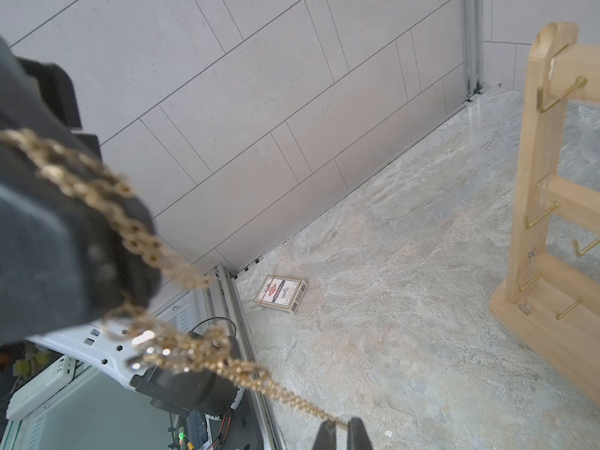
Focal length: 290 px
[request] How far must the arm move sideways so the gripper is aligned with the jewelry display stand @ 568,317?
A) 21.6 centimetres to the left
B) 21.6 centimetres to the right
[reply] B
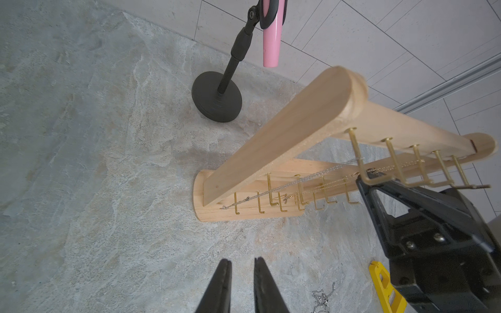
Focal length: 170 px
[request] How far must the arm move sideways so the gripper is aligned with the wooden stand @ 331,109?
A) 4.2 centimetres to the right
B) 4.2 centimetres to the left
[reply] A
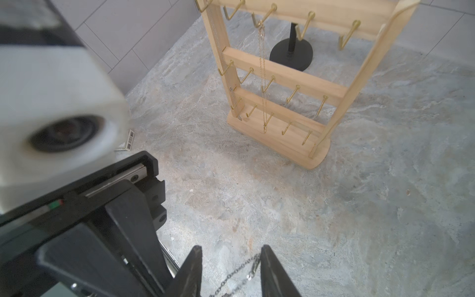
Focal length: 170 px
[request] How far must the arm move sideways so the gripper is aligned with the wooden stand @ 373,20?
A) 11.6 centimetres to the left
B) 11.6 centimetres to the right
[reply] B
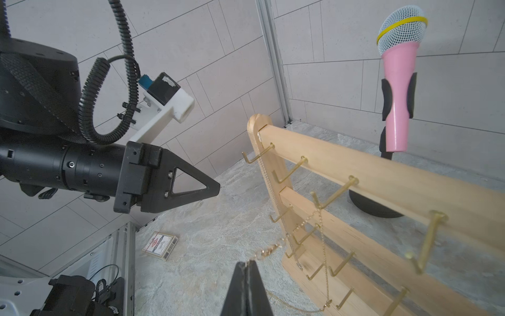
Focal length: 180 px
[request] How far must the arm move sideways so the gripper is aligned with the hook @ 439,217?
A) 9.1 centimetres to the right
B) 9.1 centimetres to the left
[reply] A
